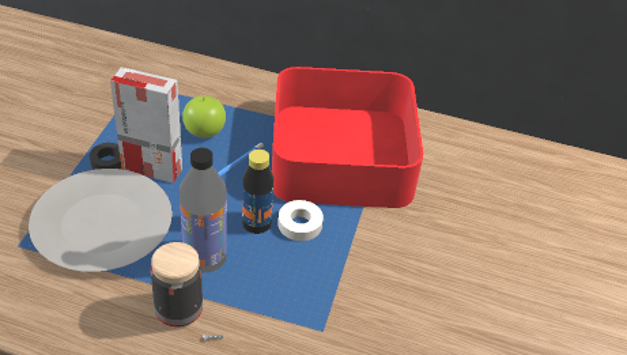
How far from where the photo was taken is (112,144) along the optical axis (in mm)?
1318

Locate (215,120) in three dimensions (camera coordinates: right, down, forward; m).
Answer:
(-0.167, -0.097, 1.335)

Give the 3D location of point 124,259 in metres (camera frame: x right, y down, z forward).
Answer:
(-0.277, 0.119, 1.150)

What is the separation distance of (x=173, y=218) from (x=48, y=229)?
0.189m

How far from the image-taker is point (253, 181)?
115.1 centimetres

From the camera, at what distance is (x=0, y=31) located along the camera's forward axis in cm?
156.2

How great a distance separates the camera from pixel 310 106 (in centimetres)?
145.1

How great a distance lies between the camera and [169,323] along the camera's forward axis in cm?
107.8

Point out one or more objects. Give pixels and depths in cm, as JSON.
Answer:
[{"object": "bin", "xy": [346, 133], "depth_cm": 140.5}, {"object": "bottle", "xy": [257, 193], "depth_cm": 116.3}, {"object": "plate", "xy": [99, 219], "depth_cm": 121.5}, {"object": "jar", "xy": [177, 284], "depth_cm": 102.5}]

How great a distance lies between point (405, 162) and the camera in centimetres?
136.2

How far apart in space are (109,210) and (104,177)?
0.218ft

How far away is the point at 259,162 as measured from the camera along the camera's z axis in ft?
3.715

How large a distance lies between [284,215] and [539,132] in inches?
25.05

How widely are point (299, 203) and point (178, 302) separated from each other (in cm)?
28.7

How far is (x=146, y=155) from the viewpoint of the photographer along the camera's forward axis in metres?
1.262
